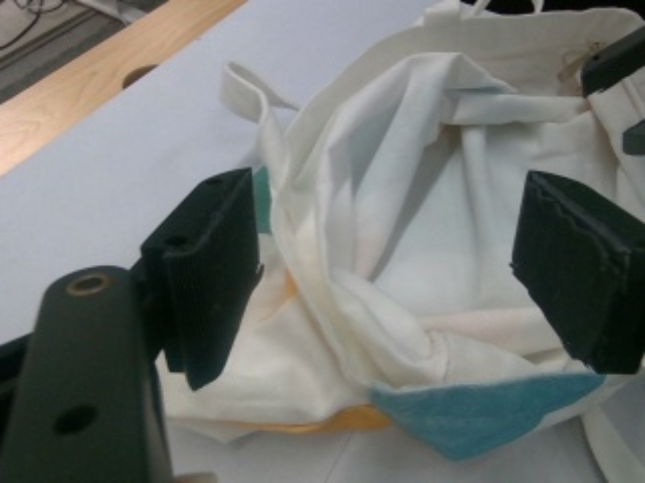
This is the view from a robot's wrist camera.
(1) So how far is the surface at (533, 35) from the bunched cloth at (406, 232)? Roughly is fine.
Solution: About 16 centimeters
(2) Does the surface at (381, 361) appear closer to the camera than the surface at (17, 204) in this picture? Yes or no?
Solution: Yes
(3) Can you tell how far the surface at (3, 127) is from the camera? Roughly is fine.
Solution: About 39 centimeters
(4) Say how far the surface at (285, 415) is from the surface at (381, 361). Roughly is fine.
Solution: About 5 centimeters
(5) What's the camera depth reading for the bunched cloth at (406, 232)? Roughly is fine.
Solution: About 28 centimeters
